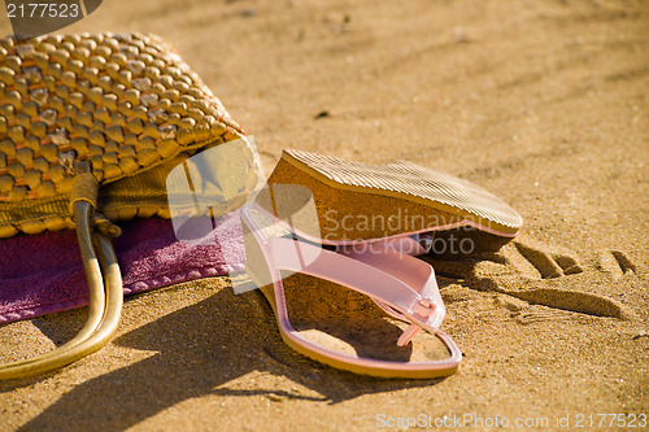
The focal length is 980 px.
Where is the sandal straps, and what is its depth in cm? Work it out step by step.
Position in the image: (370, 278)
Edges: (268, 240), (443, 304)
Size in pixels = √((443 - 268)² + (304 - 240)²) = 186 px
True size ≈ 15.0 cm
Depth = focal length × true size / size in pixels = 980 × 15.0 / 186 = 79.0 cm
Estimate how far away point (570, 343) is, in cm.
78.0
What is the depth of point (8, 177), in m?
0.87
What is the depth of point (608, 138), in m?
1.14
